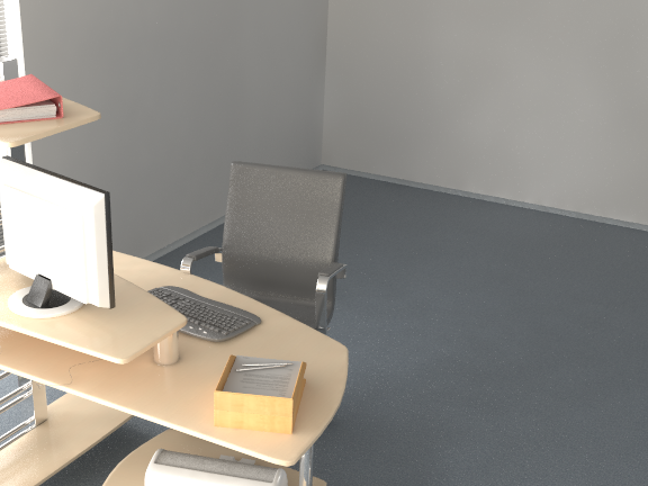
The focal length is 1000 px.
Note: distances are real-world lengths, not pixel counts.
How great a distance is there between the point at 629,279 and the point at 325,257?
2.53 m

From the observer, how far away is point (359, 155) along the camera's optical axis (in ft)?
24.6

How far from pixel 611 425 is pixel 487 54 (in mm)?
3221

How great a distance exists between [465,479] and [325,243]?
3.58 ft

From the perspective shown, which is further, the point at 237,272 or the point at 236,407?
the point at 237,272

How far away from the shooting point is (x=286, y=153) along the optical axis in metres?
7.13

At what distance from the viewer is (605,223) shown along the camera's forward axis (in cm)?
677

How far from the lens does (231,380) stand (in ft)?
9.61

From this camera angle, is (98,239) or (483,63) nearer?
(98,239)

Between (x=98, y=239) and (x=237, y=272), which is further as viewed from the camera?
(x=237, y=272)

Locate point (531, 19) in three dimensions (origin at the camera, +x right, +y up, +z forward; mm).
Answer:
(1333, 1433, 6623)

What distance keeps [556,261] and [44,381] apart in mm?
3822

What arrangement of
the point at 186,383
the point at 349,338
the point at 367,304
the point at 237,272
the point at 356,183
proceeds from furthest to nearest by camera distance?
1. the point at 356,183
2. the point at 367,304
3. the point at 349,338
4. the point at 237,272
5. the point at 186,383

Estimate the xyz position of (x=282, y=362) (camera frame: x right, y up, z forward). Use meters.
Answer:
(-0.13, -0.37, 3.03)

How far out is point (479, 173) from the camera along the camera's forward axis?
7104 millimetres

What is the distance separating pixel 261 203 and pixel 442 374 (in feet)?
4.18

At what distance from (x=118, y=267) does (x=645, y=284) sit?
10.8 ft

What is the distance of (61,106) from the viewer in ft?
9.95

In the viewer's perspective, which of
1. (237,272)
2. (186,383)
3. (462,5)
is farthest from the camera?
(462,5)

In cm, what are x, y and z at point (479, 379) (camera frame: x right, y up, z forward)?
(73, -64, 467)

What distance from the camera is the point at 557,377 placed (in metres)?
4.72

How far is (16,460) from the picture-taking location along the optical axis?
363 cm

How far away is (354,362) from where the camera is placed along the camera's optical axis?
4.77 metres
